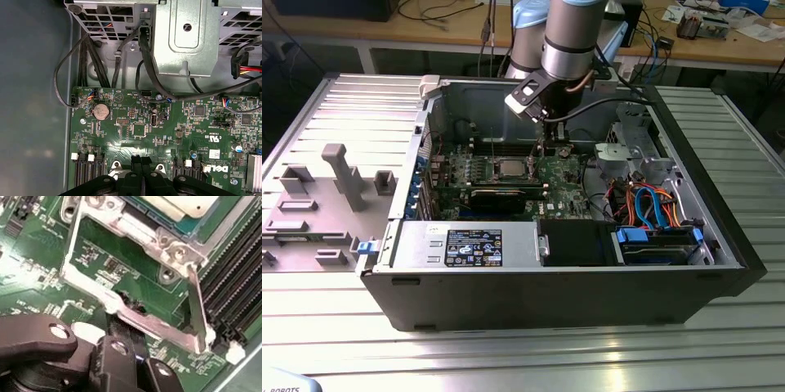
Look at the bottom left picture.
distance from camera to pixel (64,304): 0.202 metres
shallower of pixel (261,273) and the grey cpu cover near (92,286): the grey cpu cover near (92,286)
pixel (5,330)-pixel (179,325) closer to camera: pixel (5,330)
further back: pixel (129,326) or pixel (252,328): pixel (252,328)
